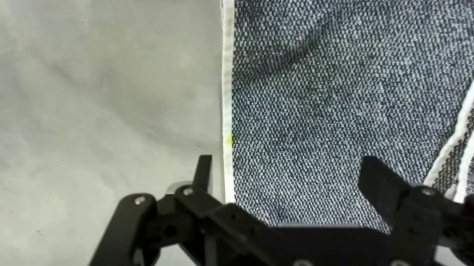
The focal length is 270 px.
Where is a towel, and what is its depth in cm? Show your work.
Pixel: (314, 110)
Edges: (233, 116), (457, 116)
Apparent size = 457 - 233 = 224 px
Actual size ≈ 18.2 cm
Depth = focal length · actual size / apparent size = 270 · 18.2 / 224 = 21.9 cm
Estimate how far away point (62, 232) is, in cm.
29.1
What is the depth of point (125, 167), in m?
0.265
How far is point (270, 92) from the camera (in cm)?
23.2
